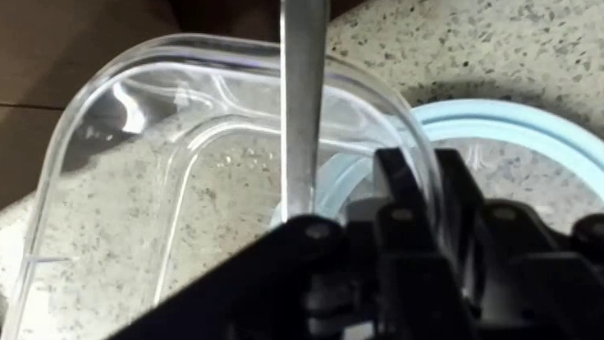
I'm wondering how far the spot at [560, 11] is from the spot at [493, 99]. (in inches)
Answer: around 2.1 inches
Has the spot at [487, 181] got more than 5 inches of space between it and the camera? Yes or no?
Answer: yes
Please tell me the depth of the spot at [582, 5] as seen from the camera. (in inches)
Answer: around 10.9 inches
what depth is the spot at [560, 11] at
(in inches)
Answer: around 11.0 inches
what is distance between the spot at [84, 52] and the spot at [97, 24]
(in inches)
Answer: around 3.3 inches
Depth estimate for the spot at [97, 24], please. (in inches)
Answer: around 37.2 inches
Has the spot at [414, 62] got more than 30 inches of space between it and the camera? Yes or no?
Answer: no
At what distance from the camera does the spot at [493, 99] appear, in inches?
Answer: around 11.1 inches
